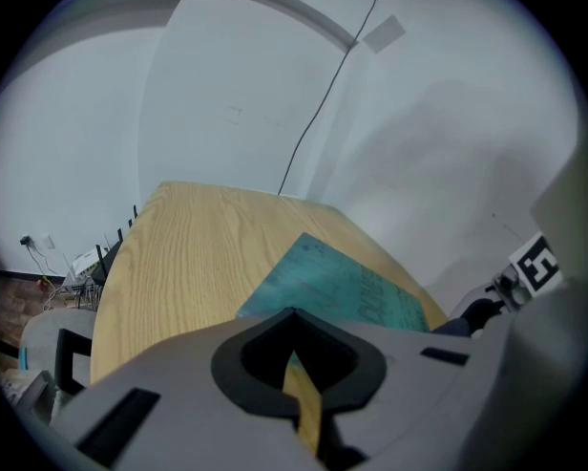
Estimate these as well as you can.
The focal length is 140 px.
The actual distance between the surface at (330, 270) and the surface at (216, 282) is close to 13.8 centimetres.
The surface at (400, 225) sits 39.8 centimetres from the camera.
Along the camera's viewing axis, the surface at (330, 270) is 17.5 centimetres out.
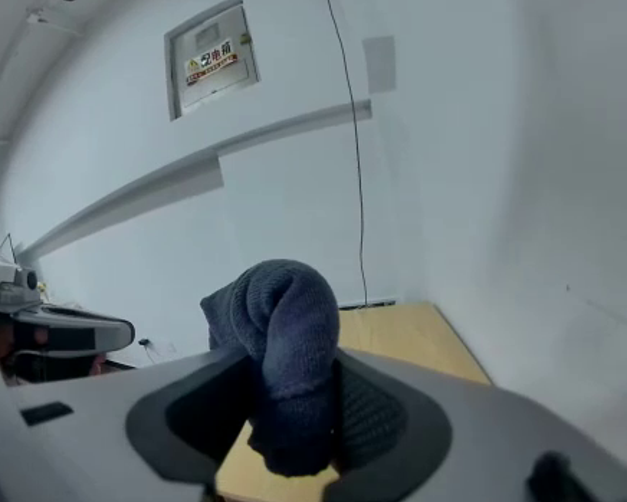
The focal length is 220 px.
The actual distance between the surface at (330, 324) and the surface at (404, 181) is close to 76.1 centimetres.
The surface at (235, 167) sits 85.1 centimetres from the camera.
Along the camera's viewing axis, the surface at (278, 272) is 9.9 centimetres out.
